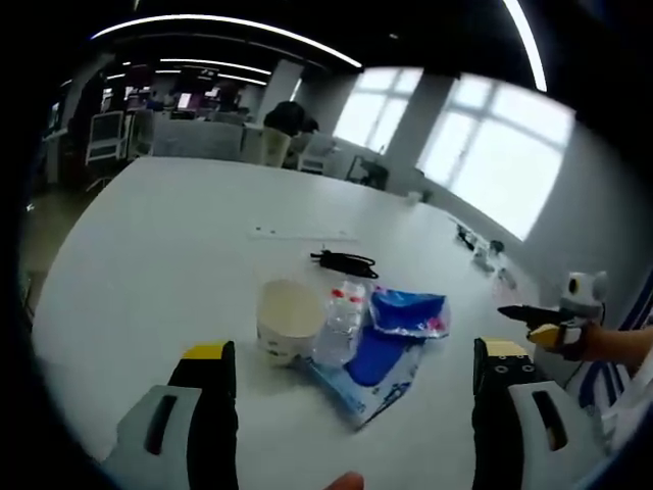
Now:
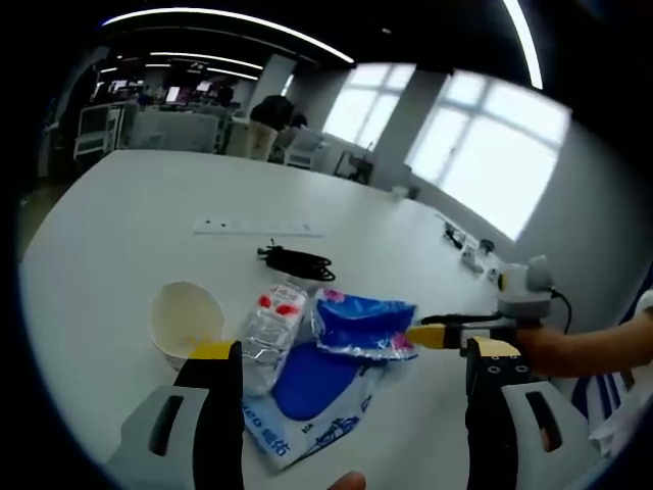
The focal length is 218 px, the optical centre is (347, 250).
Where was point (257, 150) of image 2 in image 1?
[271, 156]
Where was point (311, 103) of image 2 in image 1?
[321, 108]
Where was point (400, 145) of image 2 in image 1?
[411, 149]
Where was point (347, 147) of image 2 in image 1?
[359, 151]
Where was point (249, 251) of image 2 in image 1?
[300, 255]
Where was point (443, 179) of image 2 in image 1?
[454, 182]
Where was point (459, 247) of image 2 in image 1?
[471, 248]
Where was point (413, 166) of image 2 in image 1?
[425, 170]
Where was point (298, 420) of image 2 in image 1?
[368, 385]
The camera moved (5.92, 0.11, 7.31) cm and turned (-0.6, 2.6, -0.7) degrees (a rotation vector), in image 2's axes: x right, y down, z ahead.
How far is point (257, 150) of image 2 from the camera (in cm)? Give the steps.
In image 1: (271, 156)
Lens distortion: too large to triangulate
Depth ≈ 220.5 cm
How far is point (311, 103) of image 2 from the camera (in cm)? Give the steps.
In image 1: (321, 108)
Lens distortion: too large to triangulate
Depth ≈ 437.1 cm
